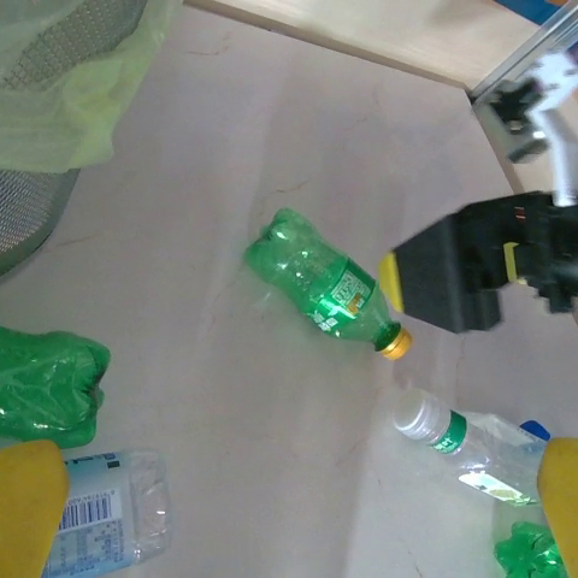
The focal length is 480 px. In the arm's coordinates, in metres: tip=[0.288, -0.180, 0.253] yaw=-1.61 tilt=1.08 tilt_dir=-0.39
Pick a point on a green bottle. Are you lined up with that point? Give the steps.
Green bottle: pixel (290, 258)
Where the gripper would land, going straight down: (101, 523)
Offset right in the image ≈ 0.109 m
Offset up in the image ≈ 0.192 m
Image right, in the arm's axes = (cos(yaw), sin(yaw)) = (cos(-1.61), sin(-1.61)) = (-0.039, -0.999)
Image up, in the arm's axes = (-sin(yaw), cos(yaw)) = (0.999, -0.039)
Move = offset right · image right + offset up · image up = 0.109 · (-0.039, -0.999) + 0.192 · (0.999, -0.039) = (0.188, -0.116) m
Target = tip + move = (0.288, -0.180) + (0.188, -0.116) = (0.476, -0.296) m
Length of the move = √(0.188² + (-0.116)²) = 0.221 m
Lined up (within 0.02 m)? 0.221 ≥ 0.02, so no
